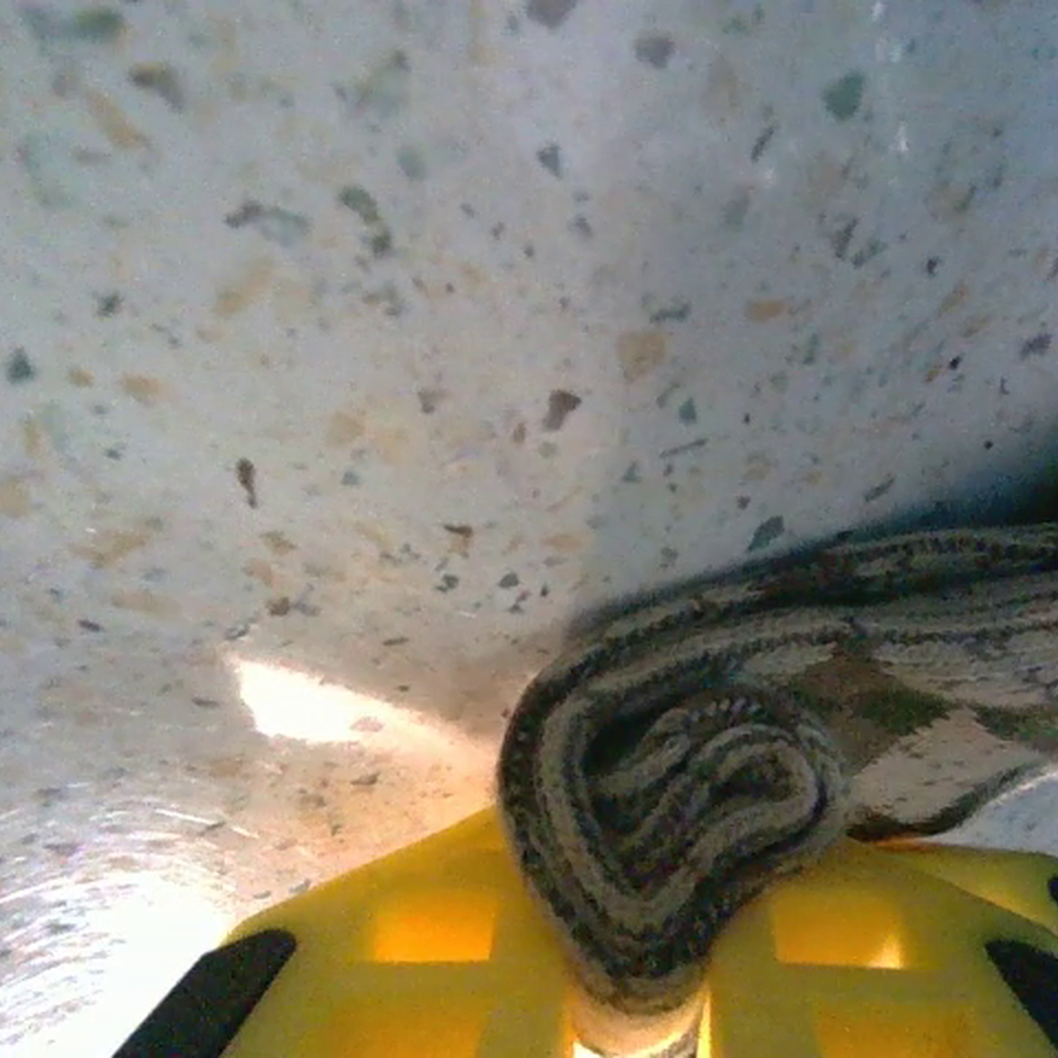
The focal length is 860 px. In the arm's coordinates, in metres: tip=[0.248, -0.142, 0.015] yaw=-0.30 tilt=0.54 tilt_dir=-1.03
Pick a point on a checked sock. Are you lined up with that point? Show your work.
Checked sock: at (801, 717)
Going straight down, the gripper lands at: (601, 768)
Gap right in the image ≈ 0.016 m
Gap up in the image ≈ 0.019 m
Image right, in the arm's axes = (cos(yaw), sin(yaw)) = (cos(-0.30), sin(-0.30)) = (0.955, -0.296)
Image up, in the arm's axes = (-sin(yaw), cos(yaw)) = (0.296, 0.955)
Move = gap right × image right + gap up × image up = 0.016 × (0.955, -0.296) + 0.019 × (0.296, 0.955) = (0.021, 0.013) m
New position = tip + move = (0.248, -0.142) + (0.021, 0.013) = (0.269, -0.129) m
Distance to move = √(0.021² + 0.013²) = 0.025 m
Lined up (within 0.02 m)? 0.025 ≥ 0.02, so no
